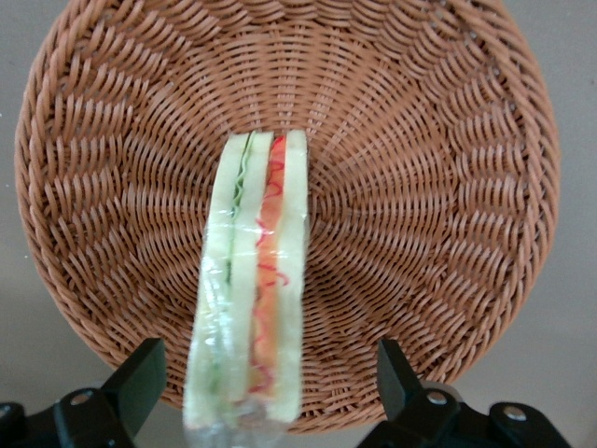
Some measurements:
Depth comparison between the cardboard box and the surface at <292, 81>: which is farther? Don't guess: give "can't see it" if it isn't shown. can't see it
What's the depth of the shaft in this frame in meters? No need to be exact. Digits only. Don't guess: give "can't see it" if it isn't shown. can't see it
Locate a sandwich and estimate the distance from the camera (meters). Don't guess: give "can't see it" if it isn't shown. <252, 288>, 0.17 metres
